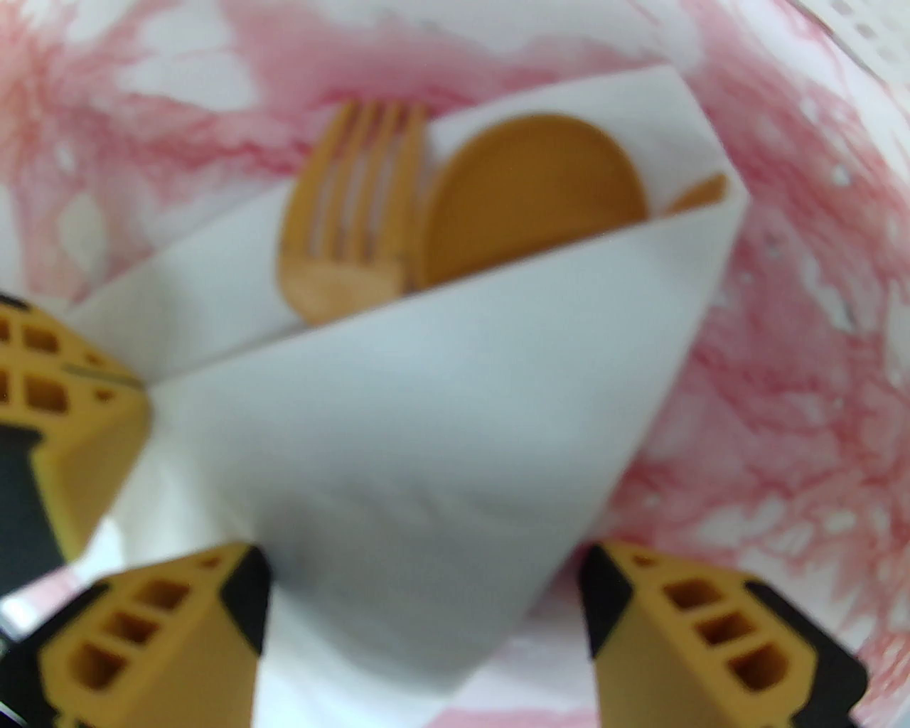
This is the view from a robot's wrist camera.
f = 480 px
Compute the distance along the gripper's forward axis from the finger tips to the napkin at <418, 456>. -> 0.3 inches
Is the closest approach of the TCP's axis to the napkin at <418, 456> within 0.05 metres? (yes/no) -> yes
